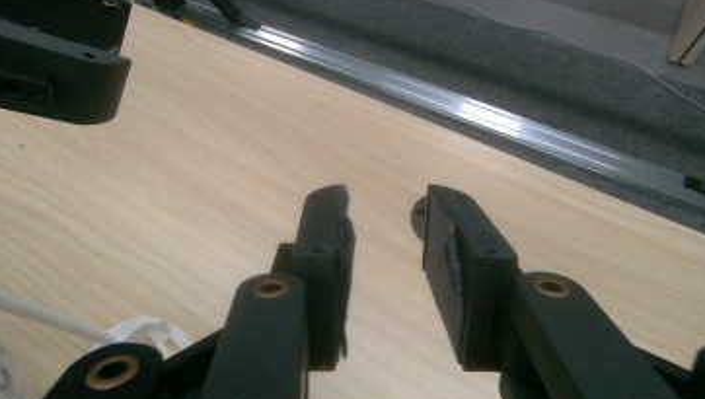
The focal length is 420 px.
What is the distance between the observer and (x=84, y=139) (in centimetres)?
37.9

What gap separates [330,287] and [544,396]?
0.038 m

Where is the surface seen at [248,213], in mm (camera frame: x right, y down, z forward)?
(-83, 11, 335)

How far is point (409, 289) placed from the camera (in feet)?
0.985

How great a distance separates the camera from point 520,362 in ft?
0.233

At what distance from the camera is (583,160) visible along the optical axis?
111.5 cm

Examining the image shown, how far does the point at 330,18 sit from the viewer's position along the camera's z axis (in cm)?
145.4

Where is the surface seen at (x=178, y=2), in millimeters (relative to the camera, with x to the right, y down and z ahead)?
(-592, -668, 1407)

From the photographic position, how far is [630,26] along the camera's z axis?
140.2 centimetres

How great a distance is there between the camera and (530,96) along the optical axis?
49.20 inches

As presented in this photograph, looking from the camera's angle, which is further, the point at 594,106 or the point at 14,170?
the point at 594,106

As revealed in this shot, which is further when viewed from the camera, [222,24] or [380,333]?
[222,24]

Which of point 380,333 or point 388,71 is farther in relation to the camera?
point 388,71

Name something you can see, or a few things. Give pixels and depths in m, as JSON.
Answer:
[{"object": "metal rail", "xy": [519, 123], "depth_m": 1.182}]

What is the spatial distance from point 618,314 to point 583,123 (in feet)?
3.490

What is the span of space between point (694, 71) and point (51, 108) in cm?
166.4

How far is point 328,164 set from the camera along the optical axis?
0.358 meters

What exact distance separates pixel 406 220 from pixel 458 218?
24.2cm
